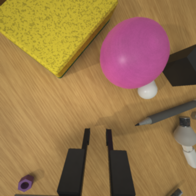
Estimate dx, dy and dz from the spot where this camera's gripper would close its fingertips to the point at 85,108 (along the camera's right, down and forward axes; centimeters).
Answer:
(-1.7, -2.6, 0.8)

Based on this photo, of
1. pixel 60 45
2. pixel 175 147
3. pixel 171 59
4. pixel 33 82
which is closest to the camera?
pixel 60 45

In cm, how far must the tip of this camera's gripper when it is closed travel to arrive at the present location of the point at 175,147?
14.7

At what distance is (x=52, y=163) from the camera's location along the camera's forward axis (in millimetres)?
122

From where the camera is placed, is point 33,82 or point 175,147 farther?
point 175,147

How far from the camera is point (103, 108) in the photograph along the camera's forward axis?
135 mm

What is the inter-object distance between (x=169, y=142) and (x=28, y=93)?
22.1cm

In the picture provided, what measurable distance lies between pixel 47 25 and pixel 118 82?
0.08 meters

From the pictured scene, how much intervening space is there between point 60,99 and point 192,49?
17.0 cm

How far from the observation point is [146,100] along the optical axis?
0.496ft

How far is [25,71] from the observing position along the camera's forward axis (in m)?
0.11

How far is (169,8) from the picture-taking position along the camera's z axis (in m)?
0.15

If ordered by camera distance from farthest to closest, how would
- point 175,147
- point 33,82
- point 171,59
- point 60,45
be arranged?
point 175,147 → point 171,59 → point 33,82 → point 60,45

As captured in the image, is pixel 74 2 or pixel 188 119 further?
pixel 188 119

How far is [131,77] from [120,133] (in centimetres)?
9.1

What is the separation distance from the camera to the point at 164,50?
7.7 centimetres

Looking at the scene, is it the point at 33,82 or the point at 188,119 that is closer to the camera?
the point at 33,82

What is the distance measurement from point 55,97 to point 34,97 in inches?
0.89

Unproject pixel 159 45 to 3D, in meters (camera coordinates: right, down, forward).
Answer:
(0.046, -0.039, 0.074)

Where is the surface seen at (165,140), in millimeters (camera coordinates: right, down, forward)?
(111, 71, 163)

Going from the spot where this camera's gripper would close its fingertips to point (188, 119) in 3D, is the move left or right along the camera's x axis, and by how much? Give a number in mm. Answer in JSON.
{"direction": "right", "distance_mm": 134}

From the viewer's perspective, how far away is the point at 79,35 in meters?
0.10

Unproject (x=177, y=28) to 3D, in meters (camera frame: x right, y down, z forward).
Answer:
(0.128, -0.113, 0.160)

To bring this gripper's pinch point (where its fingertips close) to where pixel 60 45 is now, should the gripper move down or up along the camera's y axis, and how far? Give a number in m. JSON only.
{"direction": "up", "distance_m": 0.088}

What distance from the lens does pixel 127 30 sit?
0.249 feet

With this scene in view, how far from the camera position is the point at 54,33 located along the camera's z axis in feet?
0.29

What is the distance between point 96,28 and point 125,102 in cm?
9.7
